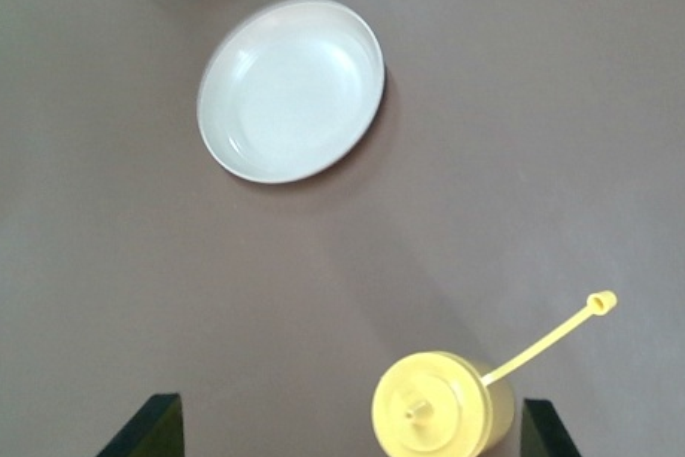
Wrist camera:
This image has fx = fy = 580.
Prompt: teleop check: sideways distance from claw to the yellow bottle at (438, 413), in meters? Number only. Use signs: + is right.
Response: +0.034

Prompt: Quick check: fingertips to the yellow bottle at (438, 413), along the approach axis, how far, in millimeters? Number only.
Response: 121

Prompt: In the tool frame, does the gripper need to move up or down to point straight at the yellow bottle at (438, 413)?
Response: down

